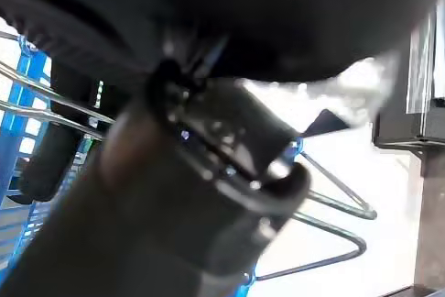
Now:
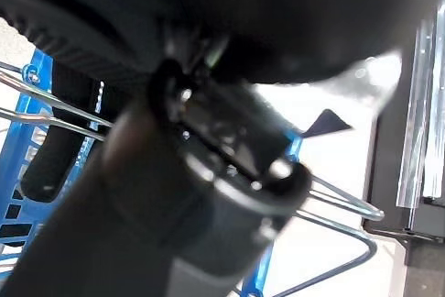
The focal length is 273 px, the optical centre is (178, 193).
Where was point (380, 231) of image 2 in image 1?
[392, 144]
